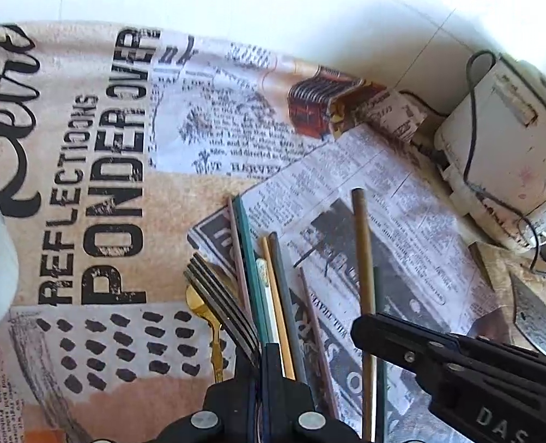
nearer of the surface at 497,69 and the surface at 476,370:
surface at 476,370
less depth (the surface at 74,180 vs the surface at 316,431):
surface at 316,431
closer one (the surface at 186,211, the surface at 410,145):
surface at 186,211
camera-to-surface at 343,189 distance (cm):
32.7
